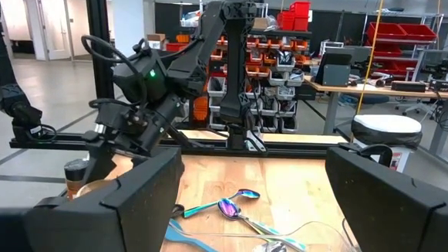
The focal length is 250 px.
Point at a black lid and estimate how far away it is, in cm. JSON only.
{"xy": [75, 167], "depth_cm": 42.6}
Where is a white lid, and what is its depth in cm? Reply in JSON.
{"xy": [392, 124], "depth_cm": 183.7}
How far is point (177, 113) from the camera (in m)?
0.457
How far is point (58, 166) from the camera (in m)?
2.199
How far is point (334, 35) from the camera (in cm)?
484.9
